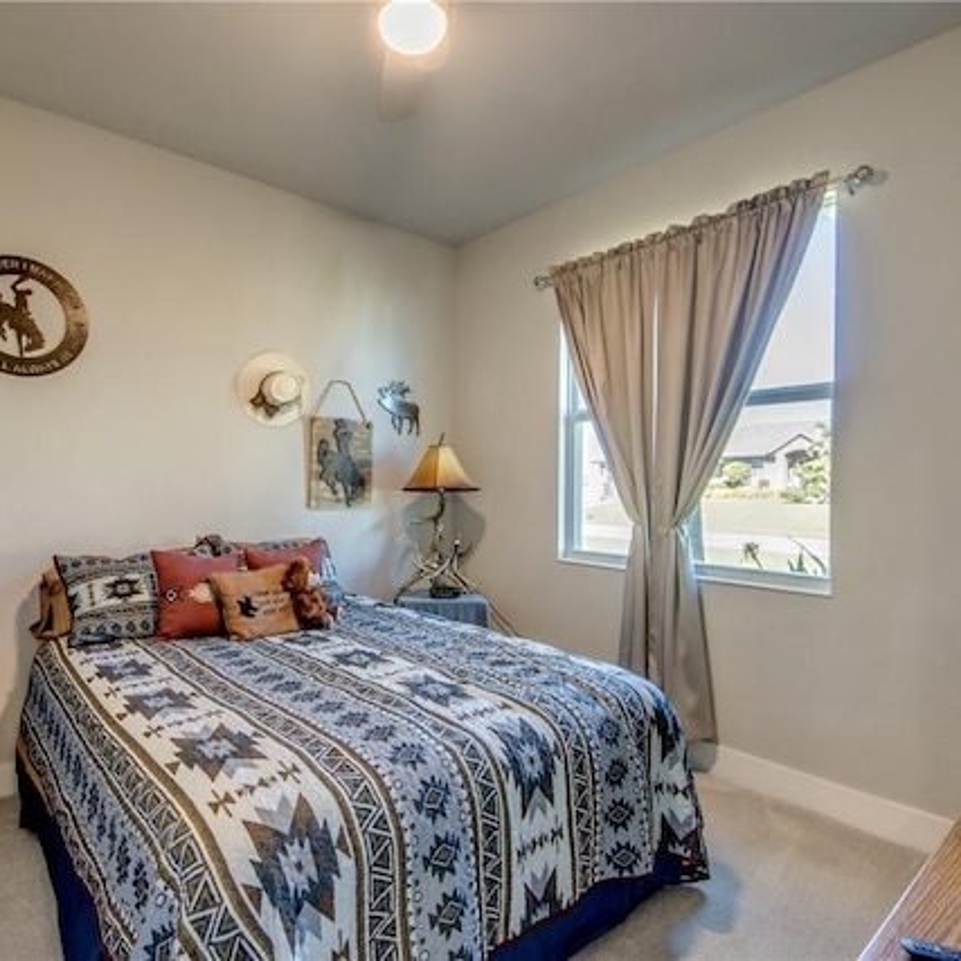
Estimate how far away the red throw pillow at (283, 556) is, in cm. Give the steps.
Edges: (243, 557), (325, 557)
Real size ~ 36.6 cm
Size in the image = 325 - 243 = 82 px
Focal length ~ 630 px
Distance = focal length * real size / size in the image = 630 * 36.6 / 82 = 281.2 cm
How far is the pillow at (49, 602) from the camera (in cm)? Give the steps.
Edges: (54, 565), (40, 640)
Real size ~ 29.7 cm
Size in the image = sqrt((54 - 40)**2 + (640 - 565)**2) = 76 px
Distance = focal length * real size / size in the image = 630 * 29.7 / 76 = 246.2 cm
